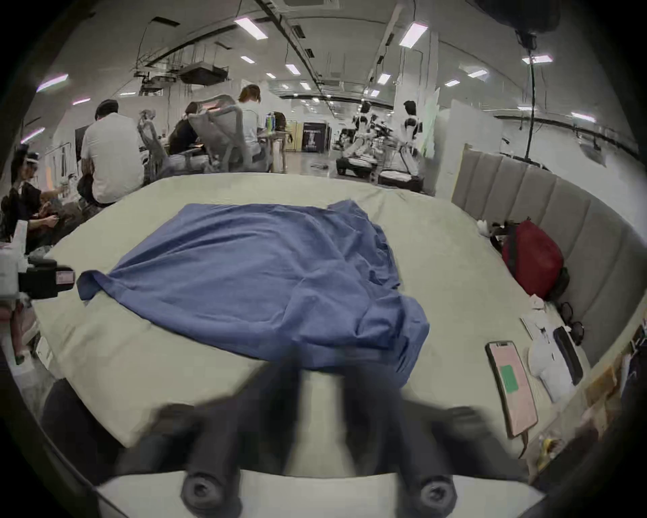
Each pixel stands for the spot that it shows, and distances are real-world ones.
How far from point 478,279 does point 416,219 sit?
1.031 feet

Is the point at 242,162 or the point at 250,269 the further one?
the point at 242,162

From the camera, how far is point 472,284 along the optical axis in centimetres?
33.8

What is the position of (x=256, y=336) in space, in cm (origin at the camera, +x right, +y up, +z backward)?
(-7.5, -8.7, -19.6)

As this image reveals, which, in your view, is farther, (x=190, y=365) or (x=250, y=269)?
(x=250, y=269)

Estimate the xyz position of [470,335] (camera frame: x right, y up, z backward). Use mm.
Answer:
(236, -122, -234)

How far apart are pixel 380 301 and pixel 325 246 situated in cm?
17.8

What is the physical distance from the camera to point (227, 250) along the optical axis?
34.1cm

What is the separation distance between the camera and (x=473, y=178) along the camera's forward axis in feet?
2.402

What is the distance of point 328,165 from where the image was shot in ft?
14.195

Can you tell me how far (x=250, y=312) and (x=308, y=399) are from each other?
0.424ft

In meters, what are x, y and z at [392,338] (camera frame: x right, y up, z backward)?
(0.067, -0.078, -0.169)

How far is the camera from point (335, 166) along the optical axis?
4199mm

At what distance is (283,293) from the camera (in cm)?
26.8

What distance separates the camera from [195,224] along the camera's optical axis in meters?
0.410

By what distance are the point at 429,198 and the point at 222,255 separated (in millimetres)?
1024

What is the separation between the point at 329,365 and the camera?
0.181 m

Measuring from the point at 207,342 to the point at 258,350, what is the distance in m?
0.068

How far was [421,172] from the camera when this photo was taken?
2.827 meters

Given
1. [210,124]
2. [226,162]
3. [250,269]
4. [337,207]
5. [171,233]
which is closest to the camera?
[250,269]

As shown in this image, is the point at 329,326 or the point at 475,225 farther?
the point at 475,225

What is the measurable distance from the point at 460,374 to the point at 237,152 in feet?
5.537

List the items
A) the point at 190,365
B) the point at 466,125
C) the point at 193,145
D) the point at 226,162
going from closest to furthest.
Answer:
the point at 190,365
the point at 226,162
the point at 193,145
the point at 466,125
